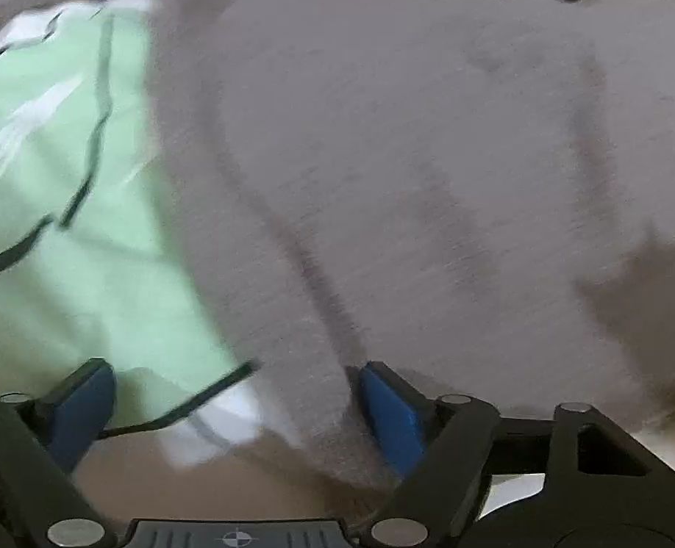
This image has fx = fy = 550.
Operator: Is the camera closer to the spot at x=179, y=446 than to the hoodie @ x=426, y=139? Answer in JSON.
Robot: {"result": true}
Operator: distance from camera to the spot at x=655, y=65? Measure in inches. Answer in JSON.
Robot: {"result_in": 10.8}
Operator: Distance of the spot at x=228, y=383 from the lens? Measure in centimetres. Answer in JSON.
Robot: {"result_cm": 15.6}
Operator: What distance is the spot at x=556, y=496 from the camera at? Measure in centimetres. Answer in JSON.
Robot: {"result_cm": 7.0}
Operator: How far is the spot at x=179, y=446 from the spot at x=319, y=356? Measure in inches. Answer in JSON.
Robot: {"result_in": 1.9}
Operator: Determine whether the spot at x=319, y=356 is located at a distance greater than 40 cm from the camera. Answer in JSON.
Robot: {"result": false}
